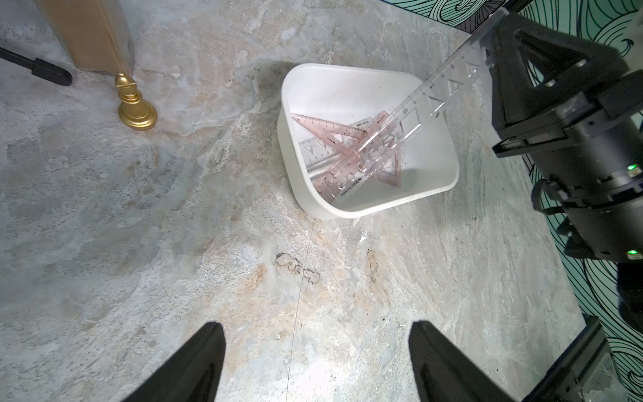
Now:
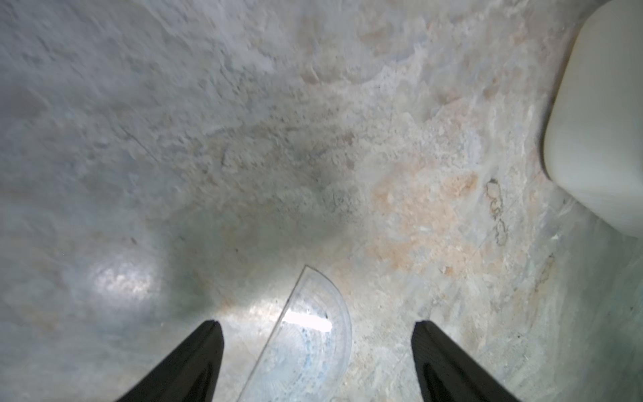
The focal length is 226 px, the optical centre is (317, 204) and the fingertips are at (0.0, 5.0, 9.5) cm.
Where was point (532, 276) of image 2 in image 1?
[362, 276]
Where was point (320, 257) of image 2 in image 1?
out of view
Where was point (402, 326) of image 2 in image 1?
[269, 398]
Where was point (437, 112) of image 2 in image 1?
[201, 259]
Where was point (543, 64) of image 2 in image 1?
[267, 168]
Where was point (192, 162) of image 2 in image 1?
out of view
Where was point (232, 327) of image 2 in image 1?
out of view
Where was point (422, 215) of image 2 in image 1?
[234, 321]
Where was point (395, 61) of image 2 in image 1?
[148, 263]
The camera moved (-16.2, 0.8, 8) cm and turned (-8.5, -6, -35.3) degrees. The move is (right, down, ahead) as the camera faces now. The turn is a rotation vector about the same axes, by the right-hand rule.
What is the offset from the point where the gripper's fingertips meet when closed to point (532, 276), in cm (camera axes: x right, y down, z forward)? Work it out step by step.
Same point in image 1: (362, 276)
Lens distortion: small
With the camera's turn undone = (362, 276) rotated by (8.5, 6, 35.3) degrees = (344, 262)
Shift in x = 344 - 532 = -188 px
Pixels from centre = 344 - 317 = 27 px
Depth = (focal length * move right - pixels from centre * move ahead) / shift = (226 * (-16.2) - 27 * 8) / (-188) = (-3661.2 - 216) / (-188) = -3877.2 / (-188) = 20.6 cm
Right of the camera ~ 19.8 cm
Down from the camera ~ 6.2 cm
Offset = (right, down, depth) - fingertips = (19.8, 6.2, 20.6) - (0.0, 5.0, 9.5) = (19.8, 1.2, 11.1) cm
Between the fingers? no
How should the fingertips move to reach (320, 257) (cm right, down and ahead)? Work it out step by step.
Same point in image 1: out of view, so can't triangulate
Depth by eye ~ 12.7 cm
Right of the camera ~ 0.2 cm
Down from the camera ~ 2.8 cm
Offset = (right, down, depth) - fingertips = (0.2, 2.8, 12.7) - (0.0, 5.0, 9.5) = (0.2, -2.2, 3.2) cm
Between the fingers? no
